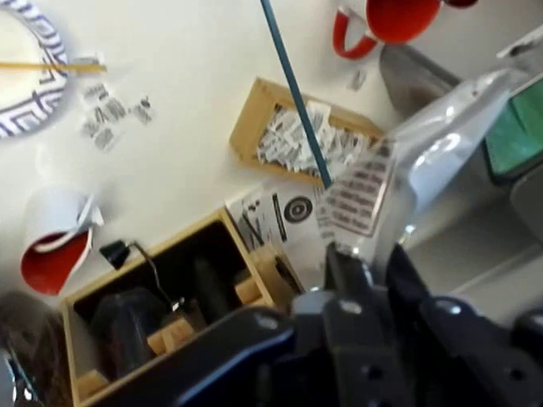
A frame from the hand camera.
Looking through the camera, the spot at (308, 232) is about 88.2 cm away.
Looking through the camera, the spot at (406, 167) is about 15.1 cm away.
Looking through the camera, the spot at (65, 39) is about 62.7 cm away.
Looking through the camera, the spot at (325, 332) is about 11.8 cm away.
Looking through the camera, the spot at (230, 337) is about 11.4 cm away.
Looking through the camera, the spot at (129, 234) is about 79.0 cm away.
